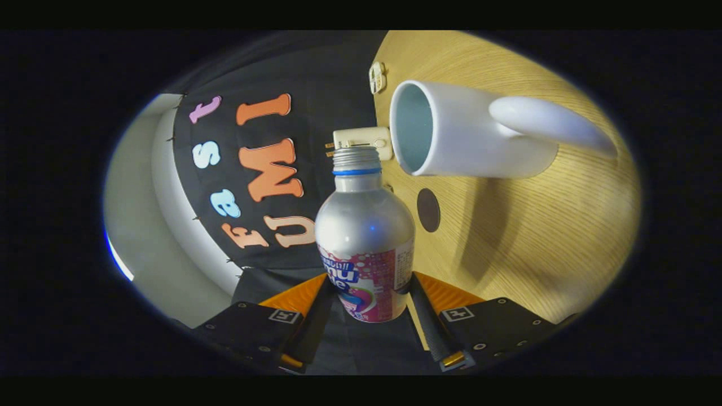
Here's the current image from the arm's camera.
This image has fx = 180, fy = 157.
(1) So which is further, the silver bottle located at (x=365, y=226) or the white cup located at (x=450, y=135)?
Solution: silver bottle
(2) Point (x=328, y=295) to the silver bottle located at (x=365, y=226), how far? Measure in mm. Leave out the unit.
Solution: 74
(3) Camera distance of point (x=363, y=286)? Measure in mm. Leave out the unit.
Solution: 110
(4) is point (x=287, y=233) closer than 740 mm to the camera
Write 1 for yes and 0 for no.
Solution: 0
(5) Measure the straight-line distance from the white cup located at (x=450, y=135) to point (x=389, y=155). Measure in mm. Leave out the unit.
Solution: 440
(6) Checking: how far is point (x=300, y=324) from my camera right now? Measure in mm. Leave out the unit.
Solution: 69
